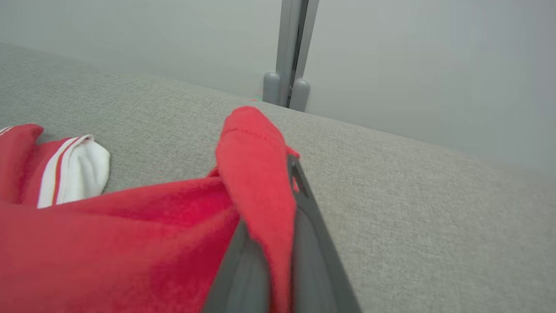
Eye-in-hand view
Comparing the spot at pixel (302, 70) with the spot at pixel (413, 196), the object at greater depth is the spot at pixel (302, 70).
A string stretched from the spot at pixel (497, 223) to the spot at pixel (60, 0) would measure 897 mm.
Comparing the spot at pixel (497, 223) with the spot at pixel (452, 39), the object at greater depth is the spot at pixel (452, 39).
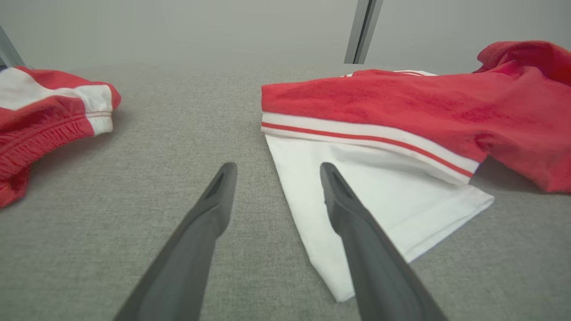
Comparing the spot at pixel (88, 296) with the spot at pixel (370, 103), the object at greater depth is the spot at pixel (370, 103).
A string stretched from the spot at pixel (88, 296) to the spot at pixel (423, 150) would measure 218 mm.
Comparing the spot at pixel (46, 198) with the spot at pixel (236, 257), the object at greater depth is the spot at pixel (46, 198).
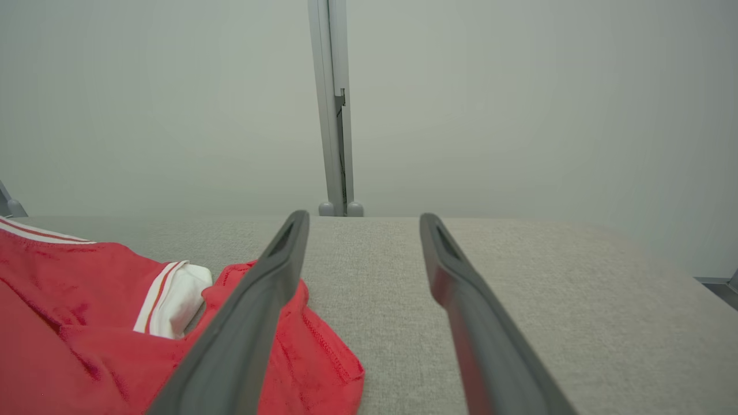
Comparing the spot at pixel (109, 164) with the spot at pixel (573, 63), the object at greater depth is the spot at pixel (109, 164).
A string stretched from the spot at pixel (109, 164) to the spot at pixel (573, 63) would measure 1060 mm.
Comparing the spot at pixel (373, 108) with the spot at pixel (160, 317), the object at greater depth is the spot at pixel (373, 108).
